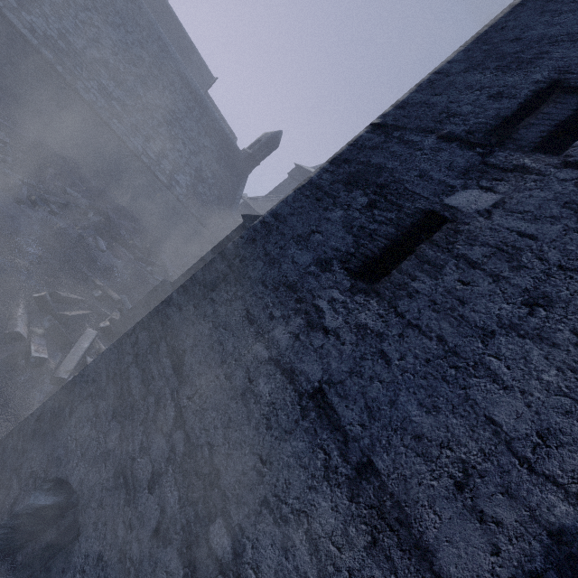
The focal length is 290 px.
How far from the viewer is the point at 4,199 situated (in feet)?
26.5

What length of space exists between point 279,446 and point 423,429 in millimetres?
899

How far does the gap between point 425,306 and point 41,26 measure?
2016 cm

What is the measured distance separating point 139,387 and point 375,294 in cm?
241

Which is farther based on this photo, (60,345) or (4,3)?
(4,3)

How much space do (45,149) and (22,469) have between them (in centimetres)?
1313

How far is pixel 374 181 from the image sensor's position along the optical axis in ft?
9.57

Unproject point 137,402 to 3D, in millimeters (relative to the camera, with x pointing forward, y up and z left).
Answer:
(2748, -1078, 1438)

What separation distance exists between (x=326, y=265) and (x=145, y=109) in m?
20.2

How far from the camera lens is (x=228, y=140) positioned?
2409 centimetres

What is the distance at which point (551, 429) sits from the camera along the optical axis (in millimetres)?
1360

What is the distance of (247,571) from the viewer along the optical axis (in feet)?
5.28

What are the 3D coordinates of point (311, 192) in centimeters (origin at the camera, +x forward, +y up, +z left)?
(332, 111, -25)

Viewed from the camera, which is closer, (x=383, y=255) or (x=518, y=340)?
(x=518, y=340)

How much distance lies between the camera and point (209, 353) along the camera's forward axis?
105 inches

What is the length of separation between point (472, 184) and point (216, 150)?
77.5ft

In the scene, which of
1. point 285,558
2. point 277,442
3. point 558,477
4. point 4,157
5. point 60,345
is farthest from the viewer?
point 4,157

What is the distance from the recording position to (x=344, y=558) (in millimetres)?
1448

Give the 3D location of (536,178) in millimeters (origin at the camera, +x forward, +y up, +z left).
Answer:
(2109, 807, -1803)

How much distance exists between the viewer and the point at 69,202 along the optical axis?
402 inches

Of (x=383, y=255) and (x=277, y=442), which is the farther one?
(x=383, y=255)

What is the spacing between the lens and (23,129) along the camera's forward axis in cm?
1248

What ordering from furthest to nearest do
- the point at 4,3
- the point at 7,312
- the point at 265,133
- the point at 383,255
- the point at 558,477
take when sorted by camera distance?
the point at 265,133
the point at 4,3
the point at 7,312
the point at 383,255
the point at 558,477
